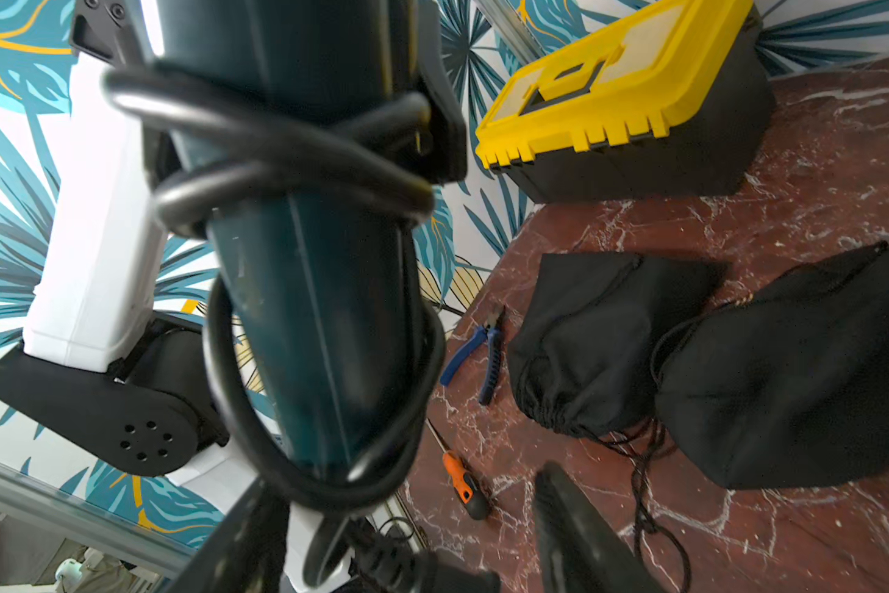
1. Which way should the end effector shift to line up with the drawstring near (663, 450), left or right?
right
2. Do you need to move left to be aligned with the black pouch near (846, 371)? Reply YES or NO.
NO
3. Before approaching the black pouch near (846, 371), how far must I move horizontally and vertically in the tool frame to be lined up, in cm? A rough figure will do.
26 centimeters to the right / 8 centimeters down
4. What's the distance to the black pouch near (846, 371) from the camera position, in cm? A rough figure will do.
24 centimeters
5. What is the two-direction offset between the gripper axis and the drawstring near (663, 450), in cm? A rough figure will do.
24 centimeters to the right / 24 centimeters down
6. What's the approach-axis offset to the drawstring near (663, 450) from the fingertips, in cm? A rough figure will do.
20 centimeters
